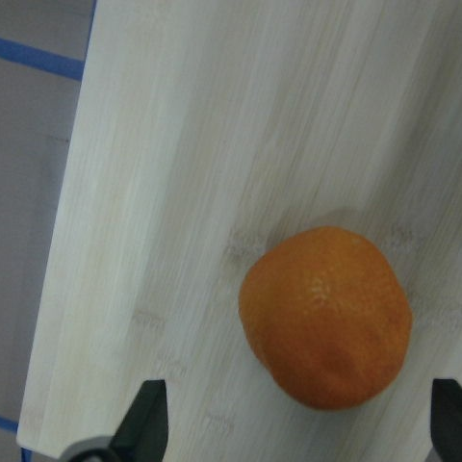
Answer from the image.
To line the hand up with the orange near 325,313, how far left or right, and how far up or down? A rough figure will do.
Right 11mm and up 29mm

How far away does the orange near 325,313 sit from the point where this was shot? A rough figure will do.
159mm

